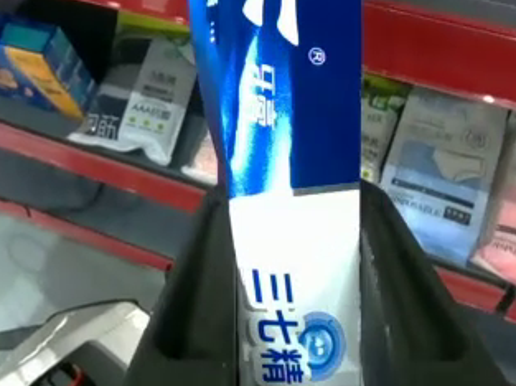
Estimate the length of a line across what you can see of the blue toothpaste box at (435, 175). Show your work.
Physical size ≈ 11.9 cm
Opposite edges: (387, 164), (488, 188)
Apparent size = √((488 - 387)² + (188 - 164)²) = 104 px
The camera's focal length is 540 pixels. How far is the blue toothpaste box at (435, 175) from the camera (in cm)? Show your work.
Distance = focal length · physical size / apparent size = 540 · 11.9 / 104 = 61.8 cm
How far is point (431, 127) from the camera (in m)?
0.65
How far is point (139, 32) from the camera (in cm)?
76.4
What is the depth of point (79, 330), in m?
0.96
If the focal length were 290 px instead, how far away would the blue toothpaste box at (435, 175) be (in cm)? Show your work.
Distance = focal length · physical size / apparent size = 290 · 11.9 / 104 = 33.2 cm
